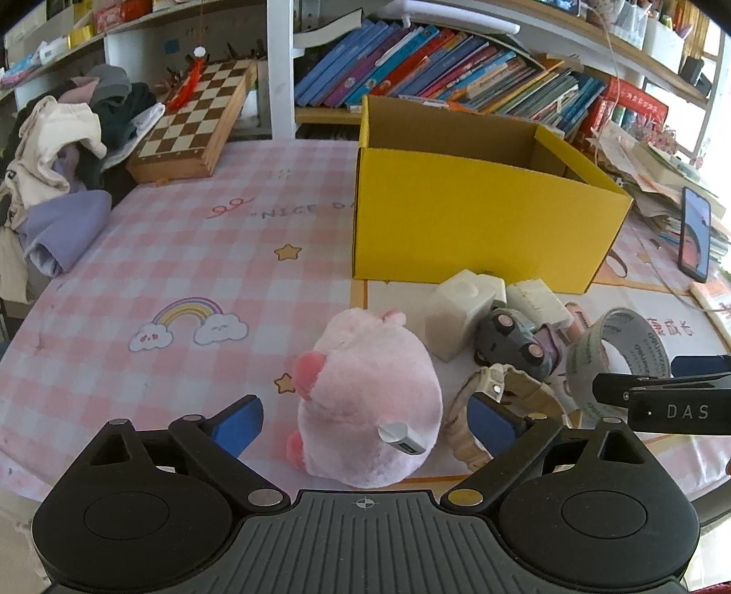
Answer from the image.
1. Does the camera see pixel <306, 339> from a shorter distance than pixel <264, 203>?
Yes
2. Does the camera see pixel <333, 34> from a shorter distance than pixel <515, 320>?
No
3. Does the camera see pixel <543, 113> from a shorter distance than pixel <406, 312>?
No
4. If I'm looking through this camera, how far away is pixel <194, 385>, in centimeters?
About 21.0 centimetres
